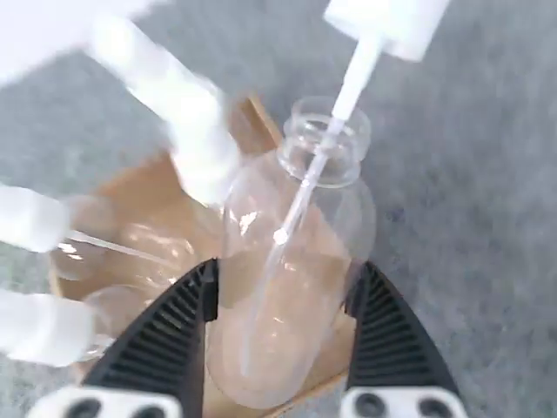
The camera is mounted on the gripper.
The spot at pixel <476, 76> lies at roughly 24.3 cm from the camera.
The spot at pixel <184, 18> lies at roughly 35.4 cm from the camera.
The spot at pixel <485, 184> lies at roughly 21.9 cm from the camera.
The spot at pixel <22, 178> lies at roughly 35.3 cm from the camera.
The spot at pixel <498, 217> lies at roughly 21.2 cm from the camera.
